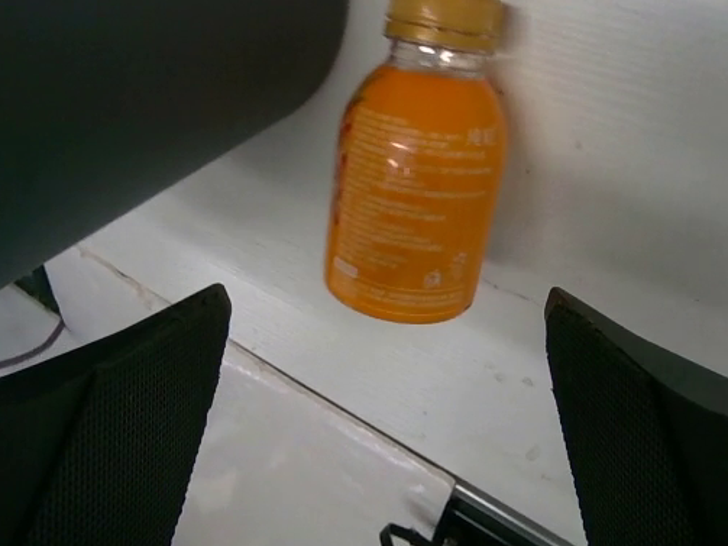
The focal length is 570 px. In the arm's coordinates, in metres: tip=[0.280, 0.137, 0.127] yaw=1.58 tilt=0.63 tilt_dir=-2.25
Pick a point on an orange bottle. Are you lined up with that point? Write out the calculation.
Orange bottle: pixel (417, 191)
Spot straight below the gripper: (486, 202)
Error right in the picture ≈ -0.018 m
Error up in the picture ≈ 0.007 m
Picture right, in the arm's axes = (cos(yaw), sin(yaw)) = (cos(1.58), sin(1.58)) = (-0.009, 1.000)
Picture up, in the arm's axes = (-sin(yaw), cos(yaw)) = (-1.000, -0.009)
Move = error right × picture right + error up × picture up = -0.018 × (-0.009, 1.000) + 0.007 × (-1.000, -0.009) = (-0.007, -0.018) m
Goal = tip + move = (0.280, 0.137) + (-0.007, -0.018) = (0.273, 0.119) m
Length of the move = √((-0.007)² + (-0.018)²) = 0.019 m
Lined up (within 0.02 m)? 0.019 < 0.02, so yes
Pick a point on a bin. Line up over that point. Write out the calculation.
Bin: pixel (120, 67)
Spot straight below the gripper: (486, 202)
Error right in the picture ≈ -0.075 m
Error up in the picture ≈ 0.054 m
Picture right, in the arm's axes = (cos(yaw), sin(yaw)) = (cos(1.58), sin(1.58)) = (-0.009, 1.000)
Picture up, in the arm's axes = (-sin(yaw), cos(yaw)) = (-1.000, -0.009)
Move = error right × picture right + error up × picture up = -0.075 × (-0.009, 1.000) + 0.054 × (-1.000, -0.009) = (-0.053, -0.075) m
Goal = tip + move = (0.280, 0.137) + (-0.053, -0.075) = (0.227, 0.062) m
Length of the move = √((-0.053)² + (-0.075)²) = 0.092 m
Lined up before the move (within 0.02 m)? 0.092 ≥ 0.02, so no
